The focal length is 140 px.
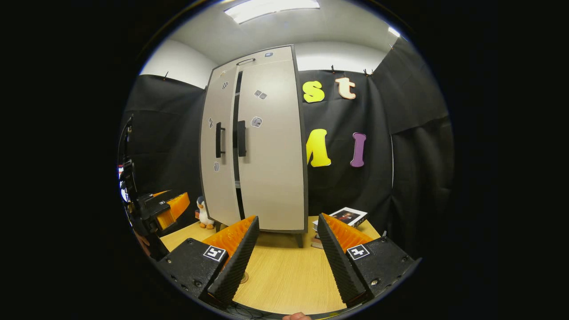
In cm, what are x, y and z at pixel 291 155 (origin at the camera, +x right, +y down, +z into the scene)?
(2.3, -5.9, 47.0)

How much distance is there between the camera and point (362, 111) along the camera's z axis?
3.028 ft

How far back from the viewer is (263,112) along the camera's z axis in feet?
1.557

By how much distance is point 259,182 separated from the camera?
1.659 feet

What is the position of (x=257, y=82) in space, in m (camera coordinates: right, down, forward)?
(-0.125, -0.454, 0.465)

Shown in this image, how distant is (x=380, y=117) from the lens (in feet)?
2.962

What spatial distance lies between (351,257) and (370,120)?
1276 millimetres

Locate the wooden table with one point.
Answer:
(284,271)

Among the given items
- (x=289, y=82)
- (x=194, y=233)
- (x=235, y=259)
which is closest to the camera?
(x=235, y=259)

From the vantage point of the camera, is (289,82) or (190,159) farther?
(190,159)

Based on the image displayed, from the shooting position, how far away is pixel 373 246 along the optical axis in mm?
65

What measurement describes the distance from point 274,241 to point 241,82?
0.938 m

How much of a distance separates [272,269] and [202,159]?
0.701 metres

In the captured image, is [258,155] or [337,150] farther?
[337,150]

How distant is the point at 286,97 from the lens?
44.7cm

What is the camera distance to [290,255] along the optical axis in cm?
49.5

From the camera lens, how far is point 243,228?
11.8 centimetres

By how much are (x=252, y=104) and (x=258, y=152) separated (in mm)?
240
